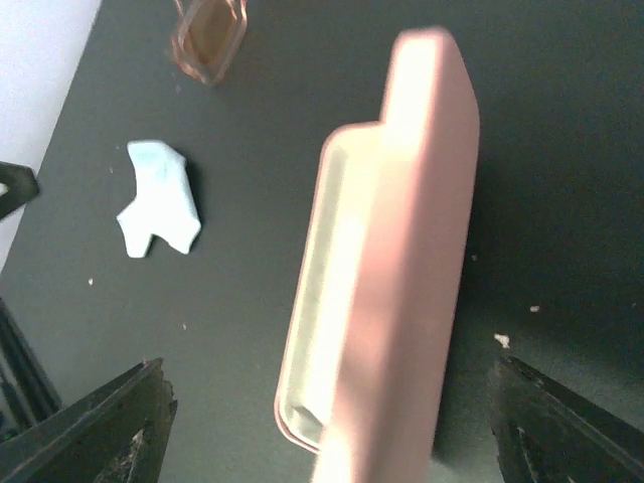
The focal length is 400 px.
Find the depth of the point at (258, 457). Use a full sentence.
The estimated depth of the point at (258, 457) from the camera is 22.1 cm.
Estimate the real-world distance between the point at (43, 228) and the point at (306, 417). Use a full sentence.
A straight line from the point at (43, 228) to the point at (306, 417) would be 44.3 cm long.
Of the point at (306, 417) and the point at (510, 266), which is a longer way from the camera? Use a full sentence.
As for the point at (306, 417) and the point at (510, 266), the farther away is the point at (306, 417).
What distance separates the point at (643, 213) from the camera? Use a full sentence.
The depth of the point at (643, 213) is 14.2 cm.
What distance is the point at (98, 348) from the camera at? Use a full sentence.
From where the picture was taken, the point at (98, 348) is about 34.6 cm away.
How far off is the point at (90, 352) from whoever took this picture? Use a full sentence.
From where the picture was taken, the point at (90, 352) is about 35.3 cm away.
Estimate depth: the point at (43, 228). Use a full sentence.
The range from the camera to the point at (43, 228) is 48.0 cm.
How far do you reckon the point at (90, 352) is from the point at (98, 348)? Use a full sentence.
The segment joining the point at (90, 352) and the point at (98, 348) has a length of 1.4 cm.
